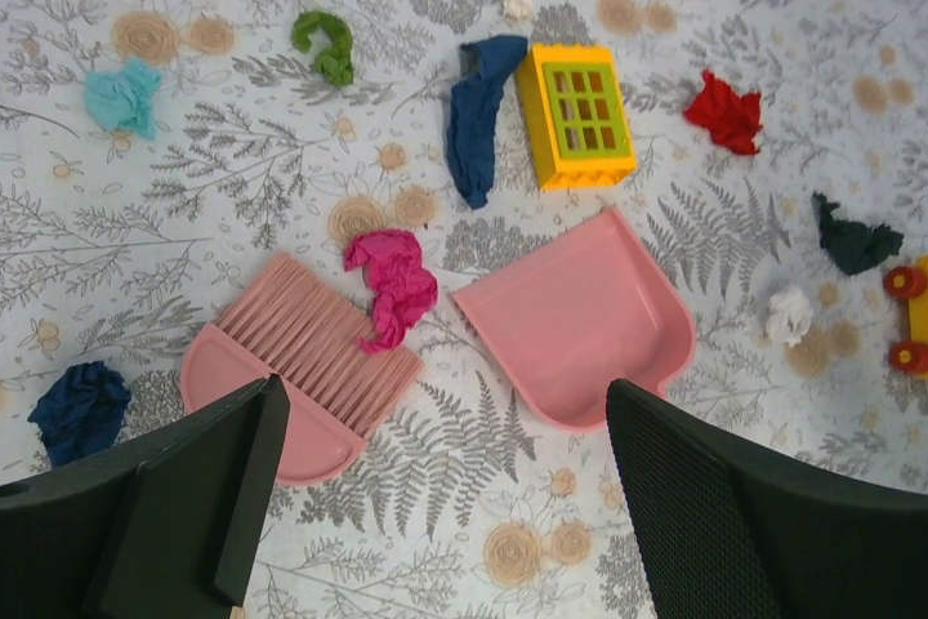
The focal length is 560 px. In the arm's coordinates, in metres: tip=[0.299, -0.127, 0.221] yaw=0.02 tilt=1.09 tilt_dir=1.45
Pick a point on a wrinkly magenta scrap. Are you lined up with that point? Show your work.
Wrinkly magenta scrap: at (386, 250)
Spot straight below the gripper: (363, 409)
Gap right in the picture ≈ 0.009 m
Gap up in the picture ≈ 0.098 m
Picture right, in the arm's axes = (cos(yaw), sin(yaw)) = (cos(0.02), sin(0.02)) = (1.000, 0.020)
Picture up, in the arm's axes = (-sin(yaw), cos(yaw)) = (-0.020, 1.000)
Move = gap right × picture right + gap up × picture up = 0.009 × (1.000, 0.020) + 0.098 × (-0.020, 1.000) = (0.007, 0.098) m
Goal = tip + move = (0.299, -0.127) + (0.007, 0.098) = (0.306, -0.029) m
Distance to move = √(0.007² + 0.098²) = 0.098 m
Lined up (within 0.02 m)? 0.098 ≥ 0.02, so no
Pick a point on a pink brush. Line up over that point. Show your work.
Pink brush: at (290, 329)
Spot straight below the gripper: (363, 409)
Gap right in the picture ≈ -0.046 m
Gap up in the picture ≈ 0.048 m
Picture right, in the arm's axes = (cos(yaw), sin(yaw)) = (cos(0.02), sin(0.02)) = (1.000, 0.020)
Picture up, in the arm's axes = (-sin(yaw), cos(yaw)) = (-0.020, 1.000)
Move = gap right × picture right + gap up × picture up = -0.046 × (1.000, 0.020) + 0.048 × (-0.020, 1.000) = (-0.047, 0.047) m
Goal = tip + move = (0.299, -0.127) + (-0.047, 0.047) = (0.252, -0.080) m
Distance to move = √((-0.047)² + 0.047²) = 0.066 m
Lined up to begin with (within 0.02 m)? 0.066 ≥ 0.02, so no
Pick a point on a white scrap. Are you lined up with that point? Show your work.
White scrap: at (788, 303)
Spot straight below the gripper: (363, 409)
Gap right in the picture ≈ 0.326 m
Gap up in the picture ≈ 0.084 m
Picture right, in the arm's axes = (cos(yaw), sin(yaw)) = (cos(0.02), sin(0.02)) = (1.000, 0.020)
Picture up, in the arm's axes = (-sin(yaw), cos(yaw)) = (-0.020, 1.000)
Move = gap right × picture right + gap up × picture up = 0.326 × (1.000, 0.020) + 0.084 × (-0.020, 1.000) = (0.324, 0.091) m
Goal = tip + move = (0.299, -0.127) + (0.324, 0.091) = (0.623, -0.036) m
Distance to move = √(0.324² + 0.091²) = 0.337 m
Lined up (within 0.02 m)? 0.337 ≥ 0.02, so no
